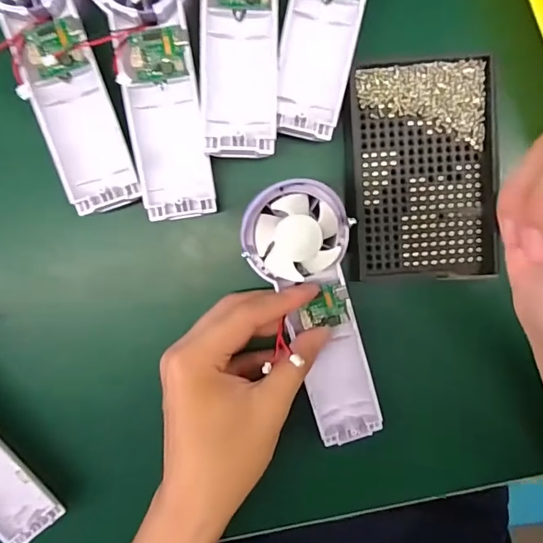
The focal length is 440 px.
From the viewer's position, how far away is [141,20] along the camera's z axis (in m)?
0.26

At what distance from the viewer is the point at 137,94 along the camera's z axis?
0.26 metres

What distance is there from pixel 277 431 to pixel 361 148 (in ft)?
0.59

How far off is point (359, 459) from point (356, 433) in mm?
72

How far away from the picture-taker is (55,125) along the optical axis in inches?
10.52

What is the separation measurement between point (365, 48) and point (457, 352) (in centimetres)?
24.0

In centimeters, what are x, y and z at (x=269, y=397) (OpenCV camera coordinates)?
(-0.1, 7.1, 25.0)

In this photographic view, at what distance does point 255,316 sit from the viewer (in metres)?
0.25

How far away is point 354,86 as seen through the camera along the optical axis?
0.885 ft

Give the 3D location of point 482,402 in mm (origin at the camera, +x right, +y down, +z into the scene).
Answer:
(159, 99, 334)

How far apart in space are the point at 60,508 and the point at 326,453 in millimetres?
194

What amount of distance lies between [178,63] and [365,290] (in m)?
0.22

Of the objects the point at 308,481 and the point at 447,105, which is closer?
the point at 447,105

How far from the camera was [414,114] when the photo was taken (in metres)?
0.28

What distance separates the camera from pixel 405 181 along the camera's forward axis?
283 millimetres

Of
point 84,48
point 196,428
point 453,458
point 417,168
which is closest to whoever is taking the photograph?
point 196,428

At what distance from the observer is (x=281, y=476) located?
34.6 centimetres

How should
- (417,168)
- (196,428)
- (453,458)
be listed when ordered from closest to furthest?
(196,428) → (417,168) → (453,458)

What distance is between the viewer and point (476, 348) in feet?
1.11

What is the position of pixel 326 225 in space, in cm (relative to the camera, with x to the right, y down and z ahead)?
(3.1, -2.6, 25.1)

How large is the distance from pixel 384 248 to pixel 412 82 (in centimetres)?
10.3

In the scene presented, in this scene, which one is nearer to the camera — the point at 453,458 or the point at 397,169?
the point at 397,169
